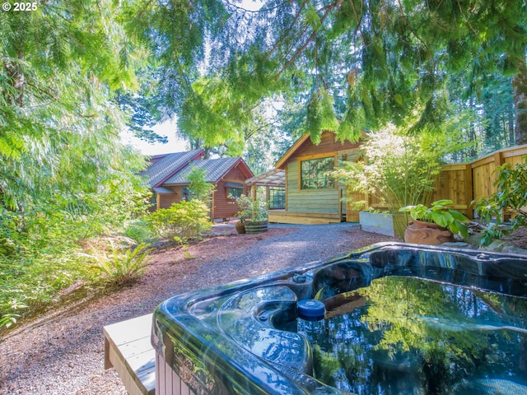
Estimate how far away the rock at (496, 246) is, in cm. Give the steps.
Endpoints: (479, 249), (509, 244)
Real size ≈ 38.0 cm
Apparent size = sqrt((509 - 479)^2 + (249 - 244)^2) = 30 px
Focal length ≈ 250 px
Distance = focal length * real size / apparent size = 250 * 38.0 / 30 = 316.7 cm
